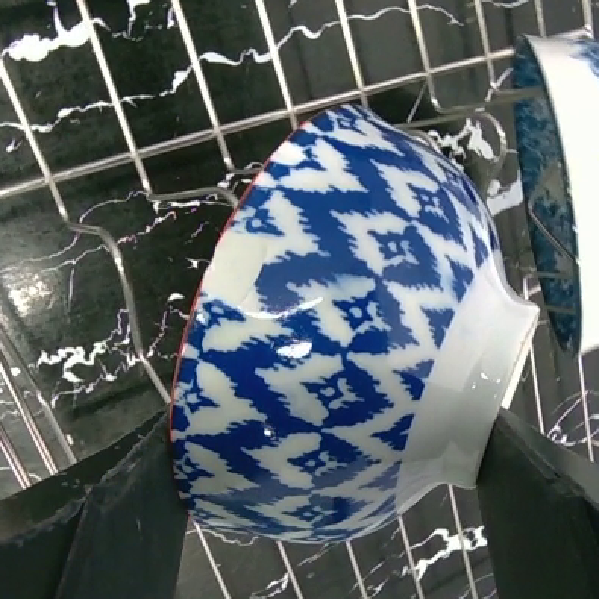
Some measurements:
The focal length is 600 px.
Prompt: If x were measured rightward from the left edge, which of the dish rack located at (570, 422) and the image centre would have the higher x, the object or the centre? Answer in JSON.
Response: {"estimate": "the object"}

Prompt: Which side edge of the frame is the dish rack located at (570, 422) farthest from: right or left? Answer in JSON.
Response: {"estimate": "left"}

